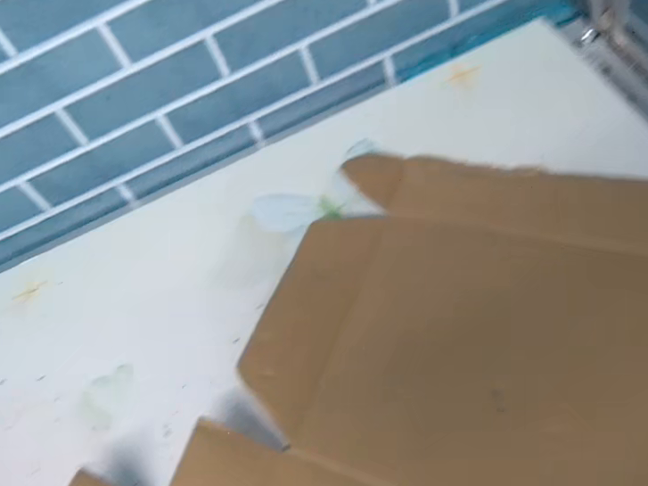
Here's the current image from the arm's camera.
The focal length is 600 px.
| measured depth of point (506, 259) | 36.2 centimetres |
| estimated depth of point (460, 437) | 31.0 centimetres |
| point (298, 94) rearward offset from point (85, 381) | 9.8 centimetres |
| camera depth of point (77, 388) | 41.4 centimetres |
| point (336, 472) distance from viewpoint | 32.0 centimetres |
